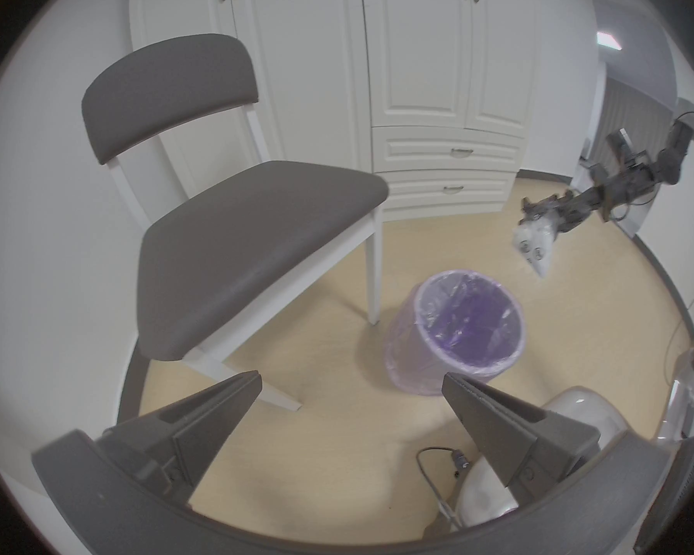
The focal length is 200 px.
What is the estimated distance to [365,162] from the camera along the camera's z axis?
0.724 meters

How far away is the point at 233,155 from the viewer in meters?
0.619

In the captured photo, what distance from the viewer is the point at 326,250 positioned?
0.276m

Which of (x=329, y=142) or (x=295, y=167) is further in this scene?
(x=329, y=142)

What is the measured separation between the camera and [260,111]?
1.738 feet

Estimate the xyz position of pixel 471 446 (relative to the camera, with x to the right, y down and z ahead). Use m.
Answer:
(0.303, 0.413, 0.345)

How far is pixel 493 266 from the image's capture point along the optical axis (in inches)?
28.14

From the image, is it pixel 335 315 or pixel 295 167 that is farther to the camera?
pixel 335 315

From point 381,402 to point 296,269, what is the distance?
41.8 cm

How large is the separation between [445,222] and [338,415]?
3.116 feet

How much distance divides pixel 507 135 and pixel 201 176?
52.63 inches

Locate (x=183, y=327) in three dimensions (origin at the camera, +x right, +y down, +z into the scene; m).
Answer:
(-0.142, 0.043, 0.142)

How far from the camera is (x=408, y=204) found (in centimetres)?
89.9

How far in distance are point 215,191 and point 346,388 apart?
55.9 centimetres

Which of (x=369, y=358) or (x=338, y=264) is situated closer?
(x=369, y=358)

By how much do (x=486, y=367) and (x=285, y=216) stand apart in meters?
0.377

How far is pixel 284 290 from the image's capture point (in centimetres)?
24.6

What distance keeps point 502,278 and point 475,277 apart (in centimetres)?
42.5

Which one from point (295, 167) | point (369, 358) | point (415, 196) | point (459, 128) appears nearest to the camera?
point (295, 167)

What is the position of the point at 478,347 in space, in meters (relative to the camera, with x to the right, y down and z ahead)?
(0.280, 0.150, 0.366)

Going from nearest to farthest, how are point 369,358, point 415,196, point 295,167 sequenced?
point 295,167 < point 369,358 < point 415,196

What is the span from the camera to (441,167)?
0.756 metres

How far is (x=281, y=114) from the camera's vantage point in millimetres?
551
